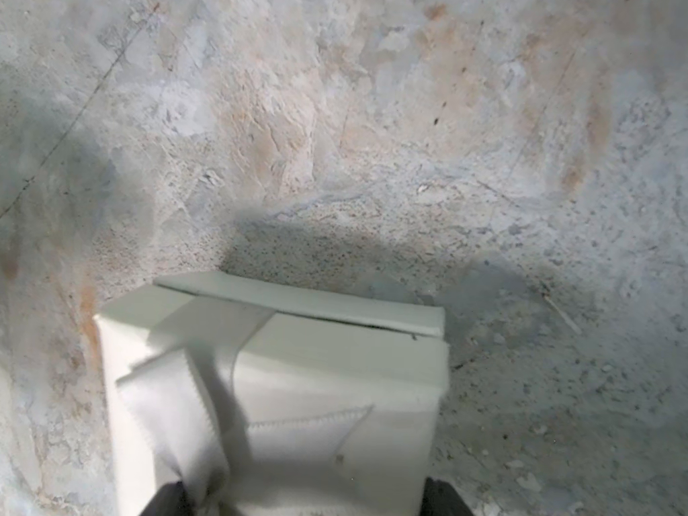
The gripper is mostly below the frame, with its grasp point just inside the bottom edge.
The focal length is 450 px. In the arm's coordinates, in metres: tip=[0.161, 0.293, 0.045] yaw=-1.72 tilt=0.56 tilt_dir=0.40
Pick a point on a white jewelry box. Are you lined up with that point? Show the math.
White jewelry box: pixel (310, 410)
Going straight down, the gripper lands at: (299, 509)
Offset right in the image ≈ 0.005 m
Offset up in the image ≈ 0.022 m
Image right, in the arm's axes = (cos(yaw), sin(yaw)) = (cos(-1.72), sin(-1.72)) = (-0.149, -0.989)
Image up, in the arm's axes = (-sin(yaw), cos(yaw)) = (0.989, -0.149)
Move = offset right × image right + offset up × image up = 0.005 × (-0.149, -0.989) + 0.022 × (0.989, -0.149) = (0.021, -0.008) m
Target = tip + move = (0.161, 0.293) + (0.021, -0.008) = (0.182, 0.285) m
Distance to move = √(0.021² + (-0.008)²) = 0.022 m
Lined up (within 0.02 m)? 0.022 ≥ 0.02, so no
